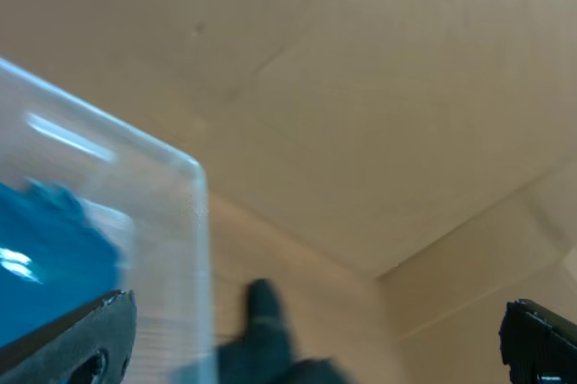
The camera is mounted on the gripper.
The fingertips would come level with the container located at <24, 129> after a forward move of 28.5 centimeters.
Measured left/right from the fingertips, the container located at <24, 129> sits 28.9 centimeters to the left.
